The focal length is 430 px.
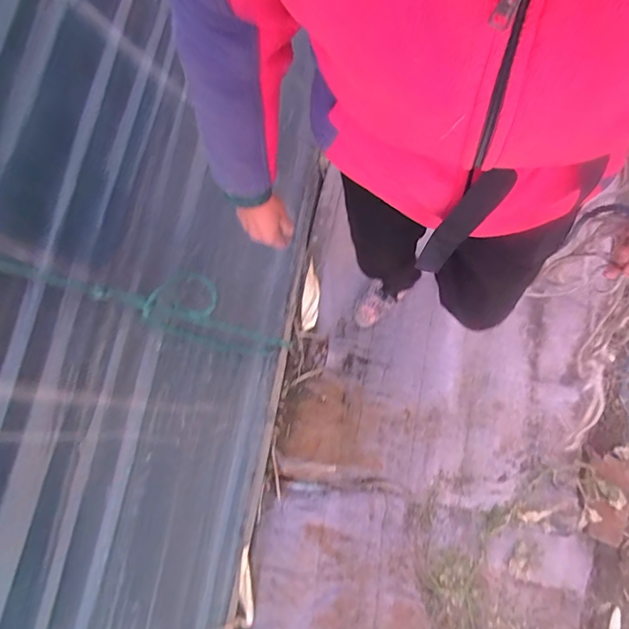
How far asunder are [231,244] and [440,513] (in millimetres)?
872

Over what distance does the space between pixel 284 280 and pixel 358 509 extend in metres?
0.643

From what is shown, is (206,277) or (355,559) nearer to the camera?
(206,277)

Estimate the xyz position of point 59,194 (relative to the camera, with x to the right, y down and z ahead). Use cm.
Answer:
(-40.3, -18.8, 72.3)

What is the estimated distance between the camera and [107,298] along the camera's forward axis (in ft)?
2.586

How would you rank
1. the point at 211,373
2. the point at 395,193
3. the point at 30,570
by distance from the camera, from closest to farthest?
1. the point at 395,193
2. the point at 30,570
3. the point at 211,373

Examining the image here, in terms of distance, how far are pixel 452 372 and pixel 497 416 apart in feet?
0.563

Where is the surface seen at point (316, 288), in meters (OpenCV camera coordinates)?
(0.007, -0.070, 1.208)

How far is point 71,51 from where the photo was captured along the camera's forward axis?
2.343 ft

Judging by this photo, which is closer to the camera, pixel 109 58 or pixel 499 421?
pixel 109 58

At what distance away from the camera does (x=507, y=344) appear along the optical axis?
1.189 m

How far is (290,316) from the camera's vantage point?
1.185 meters

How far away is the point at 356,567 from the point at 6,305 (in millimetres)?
972

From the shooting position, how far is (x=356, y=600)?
3.479 ft

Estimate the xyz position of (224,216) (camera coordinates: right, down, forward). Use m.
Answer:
(-0.201, -0.218, 1.002)

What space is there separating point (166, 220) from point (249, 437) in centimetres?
55.7

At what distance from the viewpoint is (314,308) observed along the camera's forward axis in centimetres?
120.2

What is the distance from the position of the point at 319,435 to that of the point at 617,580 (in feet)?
3.187

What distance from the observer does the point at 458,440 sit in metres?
1.147

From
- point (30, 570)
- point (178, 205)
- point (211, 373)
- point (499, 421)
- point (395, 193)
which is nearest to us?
point (395, 193)

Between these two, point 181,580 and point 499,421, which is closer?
point 181,580

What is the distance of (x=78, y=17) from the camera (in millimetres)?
710

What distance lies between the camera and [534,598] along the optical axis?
3.473 ft
